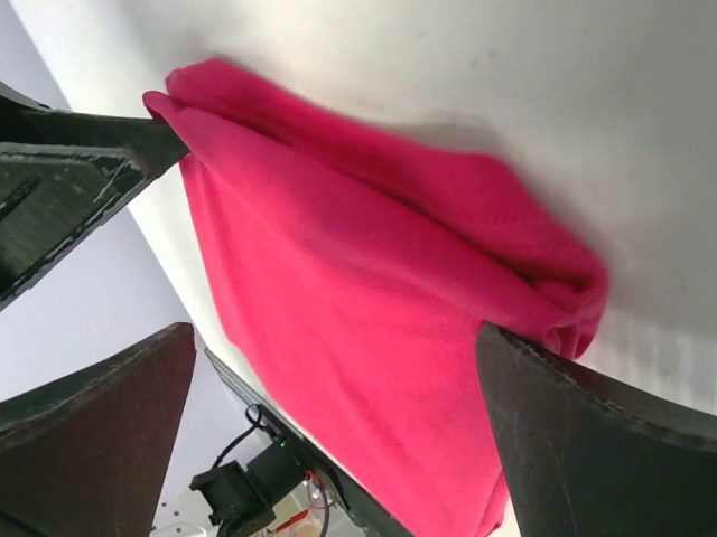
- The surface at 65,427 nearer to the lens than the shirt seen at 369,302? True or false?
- True
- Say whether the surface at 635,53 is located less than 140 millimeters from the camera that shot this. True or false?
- True
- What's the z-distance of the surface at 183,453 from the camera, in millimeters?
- Approximately 892 millimeters
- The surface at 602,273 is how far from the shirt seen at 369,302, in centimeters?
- Approximately 8.7 centimeters
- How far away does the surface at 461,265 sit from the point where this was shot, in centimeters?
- Approximately 14.5 centimeters
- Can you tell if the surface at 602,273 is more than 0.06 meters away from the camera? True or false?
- True
